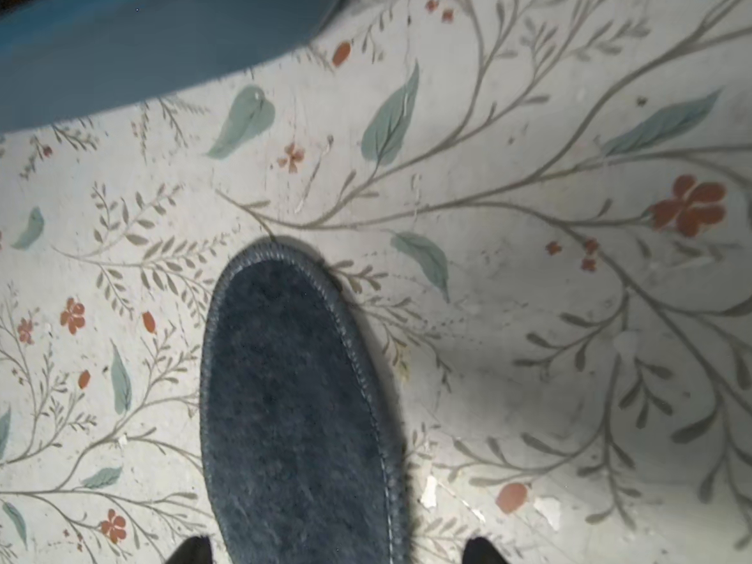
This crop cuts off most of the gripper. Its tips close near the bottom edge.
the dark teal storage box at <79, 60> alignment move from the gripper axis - 7.9 cm to the left and 9.5 cm up
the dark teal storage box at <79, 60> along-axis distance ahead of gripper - 8.3 cm
